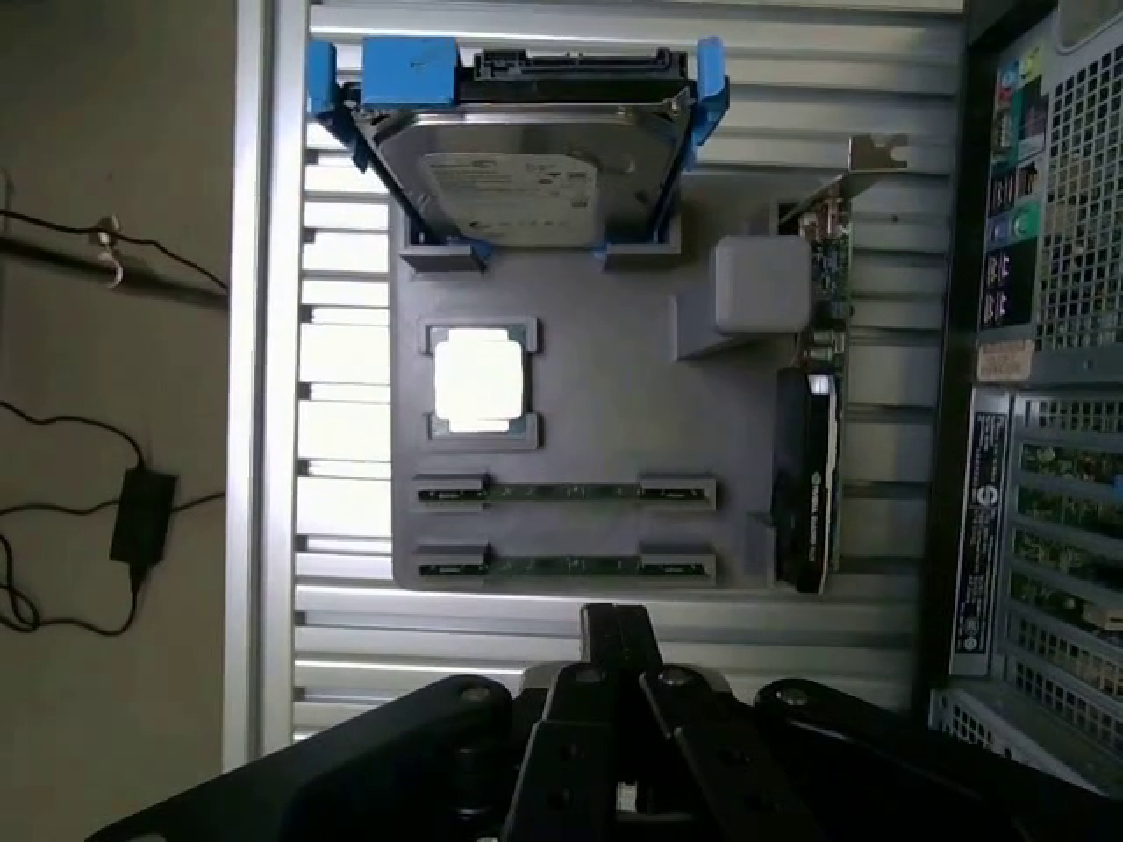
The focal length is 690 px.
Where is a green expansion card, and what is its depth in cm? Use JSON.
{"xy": [811, 476], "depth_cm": 27.5}
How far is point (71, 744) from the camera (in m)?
1.231
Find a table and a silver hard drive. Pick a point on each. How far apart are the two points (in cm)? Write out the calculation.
Table: pixel (353, 634), depth ≈ 35.9 cm
Silver hard drive: pixel (529, 167), depth ≈ 23.2 cm
Offset in the image plane ≈ 21.8 cm
Depth offset = 35.9 − 23.2 = 12.7 cm
Straight-line distance = √(offset in the image plane² + depth offset²) = √(21.8² + 12.7²) = 25.2 cm
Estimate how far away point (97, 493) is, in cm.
120.3
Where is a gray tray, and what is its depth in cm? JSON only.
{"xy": [597, 423], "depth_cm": 34.5}
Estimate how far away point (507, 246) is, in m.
0.342
